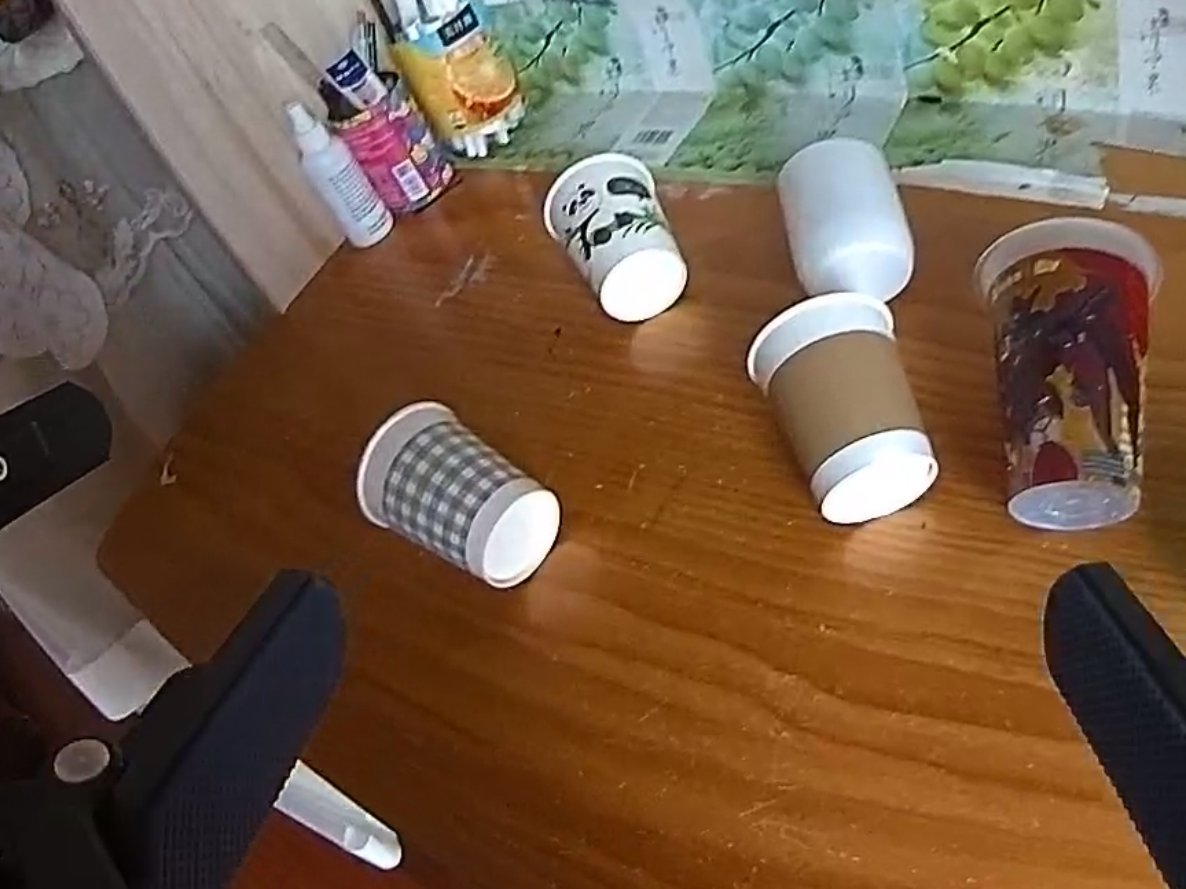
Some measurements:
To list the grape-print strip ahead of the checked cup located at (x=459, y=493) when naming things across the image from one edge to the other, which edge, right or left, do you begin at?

Right

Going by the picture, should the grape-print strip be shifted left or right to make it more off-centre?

Right

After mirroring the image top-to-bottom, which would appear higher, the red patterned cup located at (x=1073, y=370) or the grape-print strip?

The red patterned cup

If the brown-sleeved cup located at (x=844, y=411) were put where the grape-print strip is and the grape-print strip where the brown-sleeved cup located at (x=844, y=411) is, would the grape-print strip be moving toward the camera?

Yes

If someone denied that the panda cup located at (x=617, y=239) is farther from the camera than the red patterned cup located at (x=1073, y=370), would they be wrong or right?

Wrong

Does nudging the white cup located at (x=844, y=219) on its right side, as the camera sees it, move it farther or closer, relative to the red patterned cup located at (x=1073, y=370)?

Farther

